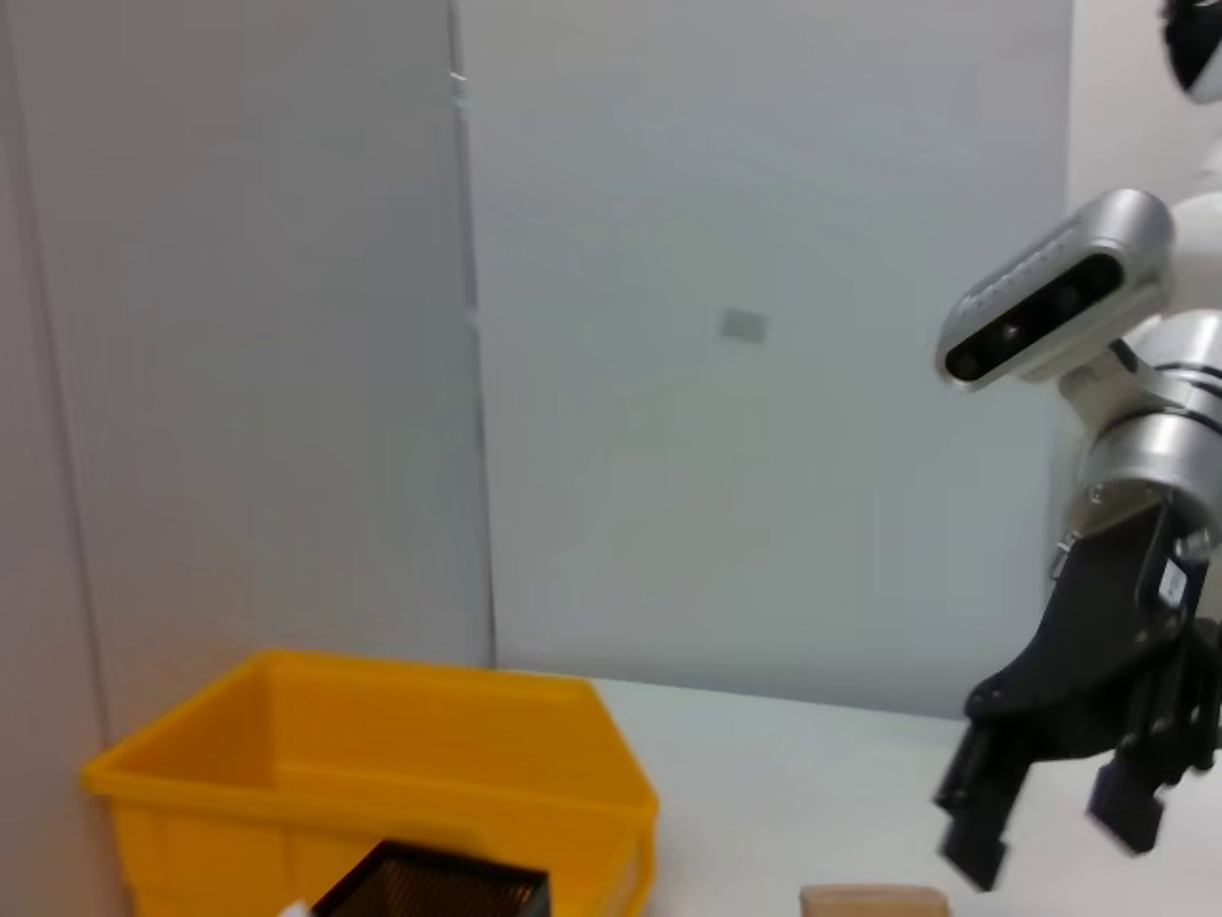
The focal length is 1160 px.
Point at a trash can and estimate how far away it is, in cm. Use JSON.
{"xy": [384, 784], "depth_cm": 60.5}
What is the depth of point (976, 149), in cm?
73.4
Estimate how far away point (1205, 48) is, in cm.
177.5
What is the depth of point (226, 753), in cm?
57.9
